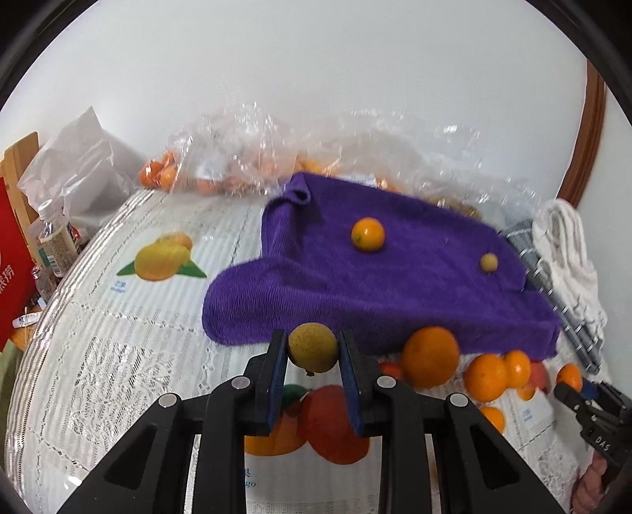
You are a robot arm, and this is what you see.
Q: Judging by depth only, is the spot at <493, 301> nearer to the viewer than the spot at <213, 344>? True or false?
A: False
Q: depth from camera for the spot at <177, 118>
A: About 32.2 cm
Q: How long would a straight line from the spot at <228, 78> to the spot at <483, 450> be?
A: About 48.2 cm
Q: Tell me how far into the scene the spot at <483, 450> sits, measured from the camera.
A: About 4.3 cm
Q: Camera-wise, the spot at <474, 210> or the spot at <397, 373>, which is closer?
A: The spot at <397, 373>
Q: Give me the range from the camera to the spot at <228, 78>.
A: About 28.4 cm
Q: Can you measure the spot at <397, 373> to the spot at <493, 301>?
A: About 18.6 cm
